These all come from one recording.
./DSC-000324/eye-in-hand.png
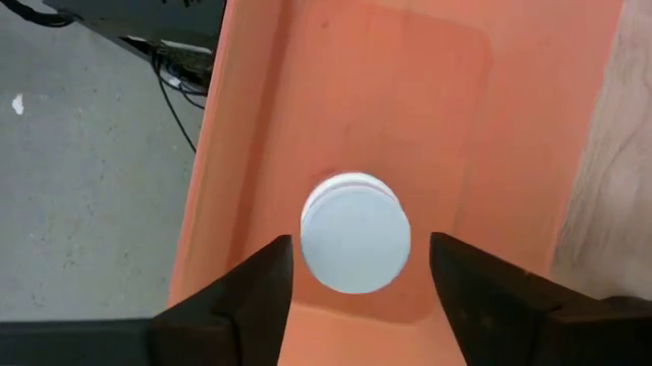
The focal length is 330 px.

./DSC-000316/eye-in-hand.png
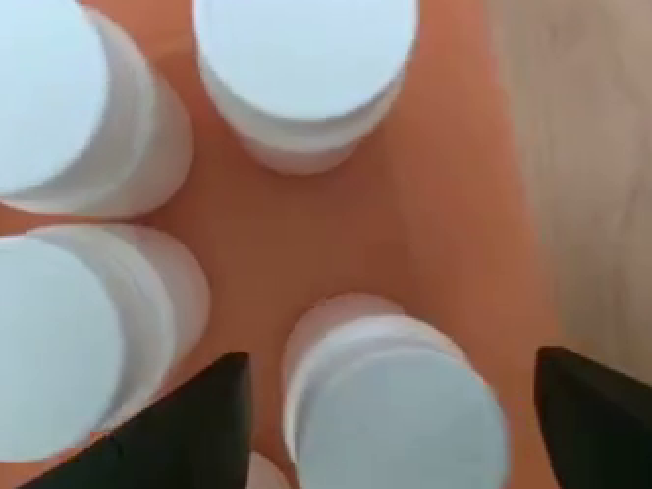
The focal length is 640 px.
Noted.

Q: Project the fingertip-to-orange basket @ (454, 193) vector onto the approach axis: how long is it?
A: I'd say 7.1 centimeters.
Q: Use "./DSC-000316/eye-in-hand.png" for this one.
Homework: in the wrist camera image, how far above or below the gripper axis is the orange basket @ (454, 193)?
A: 1.3 centimeters up.
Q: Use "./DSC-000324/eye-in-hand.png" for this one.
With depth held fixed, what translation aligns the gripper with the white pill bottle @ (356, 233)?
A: That's 0.2 centimeters to the left and 0.6 centimeters up.
